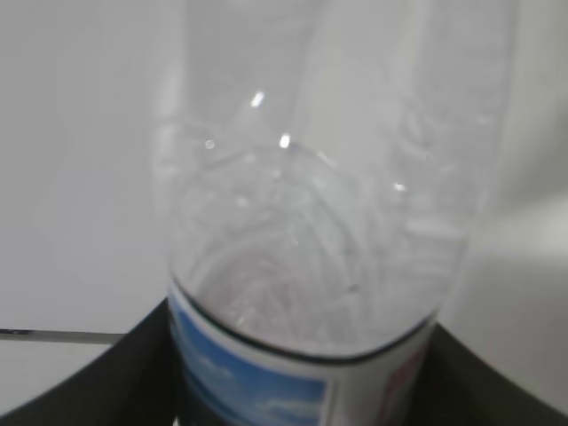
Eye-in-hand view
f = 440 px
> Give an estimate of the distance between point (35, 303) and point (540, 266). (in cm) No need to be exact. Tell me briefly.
Best guess: 33 centimeters.
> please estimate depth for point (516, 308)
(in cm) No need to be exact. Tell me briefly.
17 centimeters or so.
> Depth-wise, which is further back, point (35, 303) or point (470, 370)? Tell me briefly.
Point (35, 303) lies farther out.
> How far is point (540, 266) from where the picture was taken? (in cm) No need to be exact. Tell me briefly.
I'd estimate 17 centimeters.
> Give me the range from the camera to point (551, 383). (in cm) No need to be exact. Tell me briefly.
Close to 15 centimeters.
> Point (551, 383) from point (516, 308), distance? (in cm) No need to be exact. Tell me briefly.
3 centimeters or so.
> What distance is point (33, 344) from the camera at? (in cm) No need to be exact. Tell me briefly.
Roughly 33 centimeters.
